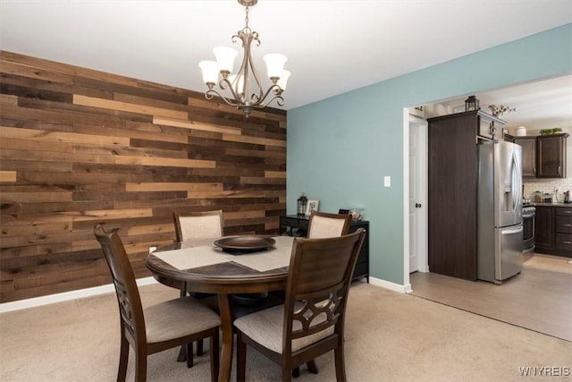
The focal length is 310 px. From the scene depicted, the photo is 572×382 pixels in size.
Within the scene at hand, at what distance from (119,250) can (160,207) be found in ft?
7.71

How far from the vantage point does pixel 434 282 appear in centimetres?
373

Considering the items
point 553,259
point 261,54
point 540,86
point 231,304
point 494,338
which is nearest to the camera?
point 231,304

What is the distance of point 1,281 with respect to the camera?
280 centimetres

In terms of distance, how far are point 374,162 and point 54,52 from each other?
341 cm

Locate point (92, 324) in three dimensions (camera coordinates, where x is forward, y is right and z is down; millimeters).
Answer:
(2535, -1598, 1099)

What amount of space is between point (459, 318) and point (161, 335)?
2472mm

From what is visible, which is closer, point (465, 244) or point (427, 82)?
point (427, 82)

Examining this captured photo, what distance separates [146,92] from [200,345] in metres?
2.81

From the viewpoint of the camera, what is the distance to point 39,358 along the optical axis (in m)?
2.04

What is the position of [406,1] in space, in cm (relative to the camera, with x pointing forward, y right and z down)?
(204, 80, -126)

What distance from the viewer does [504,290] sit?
11.2 ft

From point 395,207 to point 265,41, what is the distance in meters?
2.18

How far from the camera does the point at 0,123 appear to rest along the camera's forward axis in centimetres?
278

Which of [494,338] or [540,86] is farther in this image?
[540,86]

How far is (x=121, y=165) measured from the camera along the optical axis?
339cm

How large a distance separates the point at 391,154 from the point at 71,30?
3.20 meters

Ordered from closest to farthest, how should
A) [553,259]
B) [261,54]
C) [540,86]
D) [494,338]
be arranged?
[494,338], [261,54], [540,86], [553,259]

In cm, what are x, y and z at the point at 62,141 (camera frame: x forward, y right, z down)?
(305, -222, -49)

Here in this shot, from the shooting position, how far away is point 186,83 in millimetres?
3627

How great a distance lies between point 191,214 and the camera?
272 centimetres

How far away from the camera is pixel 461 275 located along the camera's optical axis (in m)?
3.87

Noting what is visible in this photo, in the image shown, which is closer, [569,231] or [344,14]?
[344,14]
